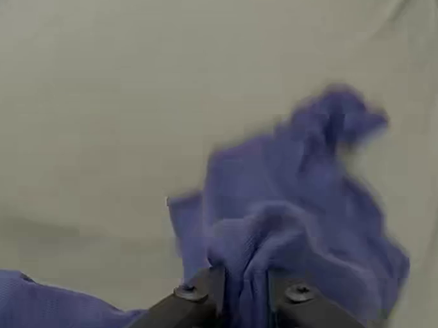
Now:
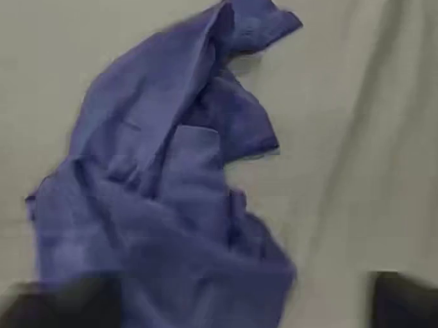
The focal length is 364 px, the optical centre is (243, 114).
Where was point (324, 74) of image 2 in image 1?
[413, 171]
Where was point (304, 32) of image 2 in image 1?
[393, 134]
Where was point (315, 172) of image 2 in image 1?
[414, 251]
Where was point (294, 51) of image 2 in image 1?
[387, 150]
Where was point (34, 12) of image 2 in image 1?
[132, 80]
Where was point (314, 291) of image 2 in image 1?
out of view
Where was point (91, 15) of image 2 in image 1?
[195, 94]
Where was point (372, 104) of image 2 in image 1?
out of view
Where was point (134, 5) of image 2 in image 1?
[237, 91]
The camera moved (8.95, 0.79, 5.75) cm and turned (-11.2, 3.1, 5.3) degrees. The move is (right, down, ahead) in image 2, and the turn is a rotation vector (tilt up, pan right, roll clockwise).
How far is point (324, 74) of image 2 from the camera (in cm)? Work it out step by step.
Match in image 1: (413, 171)
Lens distortion: too large to triangulate
Depth ≈ 30.0 cm
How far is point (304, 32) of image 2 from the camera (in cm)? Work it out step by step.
Match in image 1: (393, 134)
Lens distortion: too large to triangulate
Depth ≈ 34.1 cm
